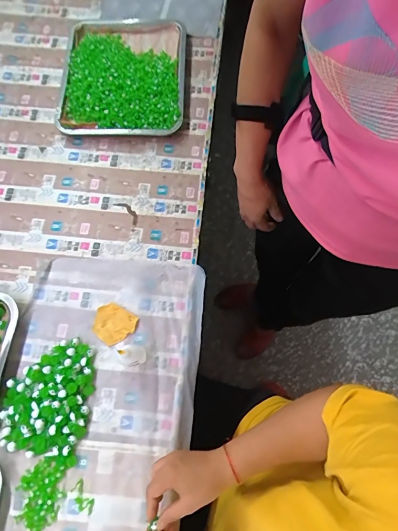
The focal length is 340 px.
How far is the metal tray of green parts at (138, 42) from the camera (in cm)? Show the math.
Edge pixels: (62, 78), (184, 78)
Physical span ≈ 24.6 cm
Span in pixels = 184 - 62 = 122 px
Depth = focal length * physical span / span in pixels = 340 * 24.6 / 122 = 68.6 cm
